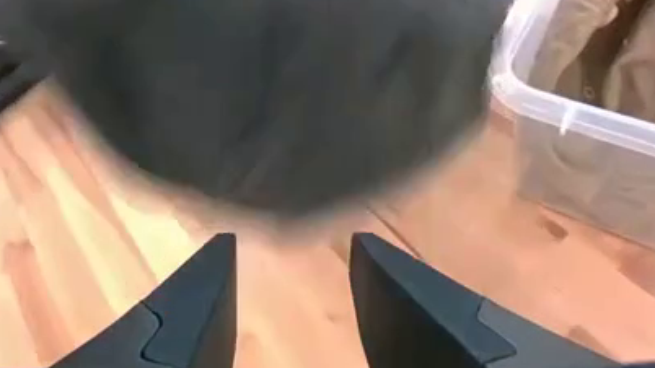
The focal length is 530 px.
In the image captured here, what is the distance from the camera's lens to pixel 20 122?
0.581 meters

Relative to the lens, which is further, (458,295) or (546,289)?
(546,289)

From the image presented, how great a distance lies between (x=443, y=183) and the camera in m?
0.432

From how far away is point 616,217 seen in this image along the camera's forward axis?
15.05 inches

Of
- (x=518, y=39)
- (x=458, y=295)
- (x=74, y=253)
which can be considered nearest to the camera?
(x=458, y=295)

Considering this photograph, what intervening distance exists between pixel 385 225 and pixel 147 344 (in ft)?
1.218

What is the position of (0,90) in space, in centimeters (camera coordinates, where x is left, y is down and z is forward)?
(39.9, -11.5, 59.8)

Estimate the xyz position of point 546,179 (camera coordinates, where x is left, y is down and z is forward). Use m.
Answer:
(-0.150, -0.003, 0.390)

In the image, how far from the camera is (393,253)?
0.097m

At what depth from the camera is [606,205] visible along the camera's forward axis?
37.7 centimetres

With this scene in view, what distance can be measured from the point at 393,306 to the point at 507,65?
239 mm

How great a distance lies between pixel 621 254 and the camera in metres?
0.381

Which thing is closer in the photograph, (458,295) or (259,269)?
(458,295)

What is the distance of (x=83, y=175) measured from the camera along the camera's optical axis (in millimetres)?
520

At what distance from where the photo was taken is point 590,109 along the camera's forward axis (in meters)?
0.274

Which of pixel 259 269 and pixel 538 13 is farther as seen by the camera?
pixel 259 269

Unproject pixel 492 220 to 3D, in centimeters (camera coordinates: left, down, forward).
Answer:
(-12.0, 2.7, 41.0)

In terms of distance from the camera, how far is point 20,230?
19.81 inches

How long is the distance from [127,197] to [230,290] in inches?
17.61

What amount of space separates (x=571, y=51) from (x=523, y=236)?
5.52 inches

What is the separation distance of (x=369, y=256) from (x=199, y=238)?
379 millimetres

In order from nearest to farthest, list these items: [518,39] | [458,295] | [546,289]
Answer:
[458,295]
[518,39]
[546,289]

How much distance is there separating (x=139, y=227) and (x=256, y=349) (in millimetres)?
166
